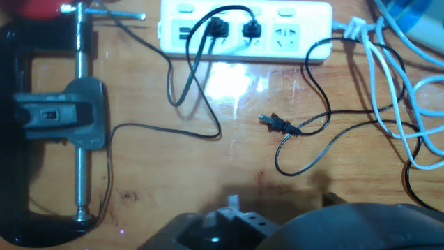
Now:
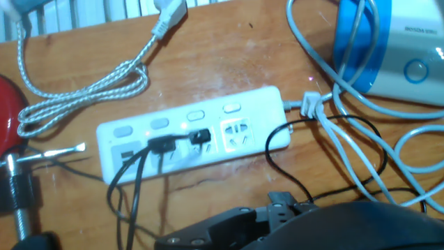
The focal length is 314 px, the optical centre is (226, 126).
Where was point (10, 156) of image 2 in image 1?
[80, 3]
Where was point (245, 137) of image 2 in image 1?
[291, 42]
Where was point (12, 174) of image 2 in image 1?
[80, 21]
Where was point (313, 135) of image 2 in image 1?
[347, 59]
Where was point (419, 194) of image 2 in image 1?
[419, 131]
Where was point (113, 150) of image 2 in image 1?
[173, 23]
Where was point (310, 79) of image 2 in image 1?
[358, 9]
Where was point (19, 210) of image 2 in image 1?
[80, 53]
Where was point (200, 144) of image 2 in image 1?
[250, 37]
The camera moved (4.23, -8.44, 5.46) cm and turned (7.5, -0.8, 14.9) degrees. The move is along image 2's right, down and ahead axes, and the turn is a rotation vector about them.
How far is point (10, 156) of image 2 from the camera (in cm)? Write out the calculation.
Match in image 1: (80, 3)
Lens distortion: small
With the camera's turn undone = (80, 3) rotated by (-7.5, 0.8, -14.9) degrees = (70, 87)
Parallax in y = 87 - 156 = -69 px
Pixels from centre = 87 - 126 = -39 px
Depth = (focal length * move down - pixels from centre * move ahead) / parallax = (314 * (-8.44) - (-39) * 5.46) / (-69) = (-2650.16 - (-212.94)) / (-69) = -2437.22 / (-69) = 35.3 cm
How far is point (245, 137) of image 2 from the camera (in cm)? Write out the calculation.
Match in image 1: (291, 42)
Lens distortion: small
With the camera's turn undone = (291, 42) rotated by (-7.5, 0.8, -14.9) degrees = (276, 70)
Parallax in y = 70 - 137 = -67 px
Pixels from centre = 70 - 126 = -56 px
Depth = (focal length * move down - pixels from centre * move ahead) / parallax = (314 * (-8.44) - (-56) * 5.46) / (-67) = (-2650.16 - (-305.76)) / (-67) = -2344.4 / (-67) = 35.0 cm
